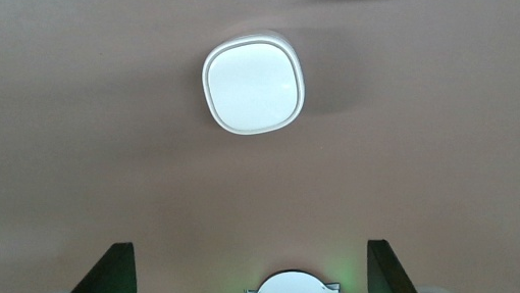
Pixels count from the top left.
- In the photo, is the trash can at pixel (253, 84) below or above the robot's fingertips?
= Above
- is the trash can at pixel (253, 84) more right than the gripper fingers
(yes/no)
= No
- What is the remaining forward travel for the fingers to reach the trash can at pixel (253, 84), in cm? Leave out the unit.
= 37.6
